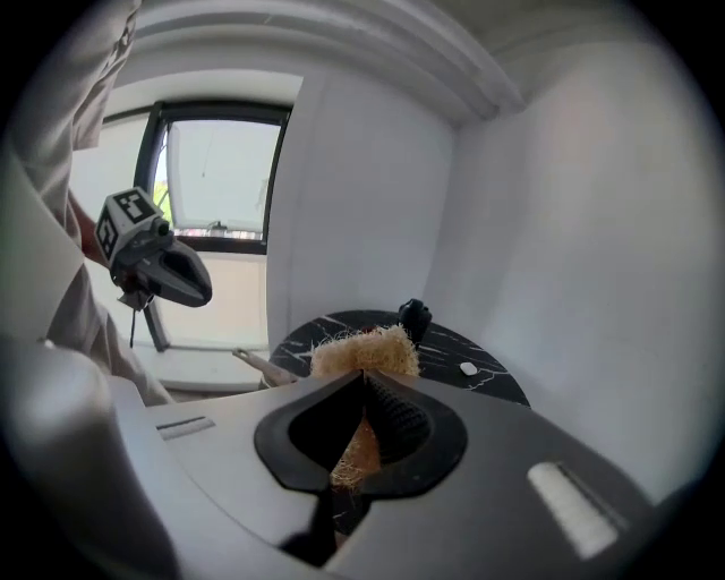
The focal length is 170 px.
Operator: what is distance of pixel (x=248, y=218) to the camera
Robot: roughly 1004 millimeters
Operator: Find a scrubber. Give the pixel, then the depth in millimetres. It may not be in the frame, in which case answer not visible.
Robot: (x=365, y=351), 115 millimeters
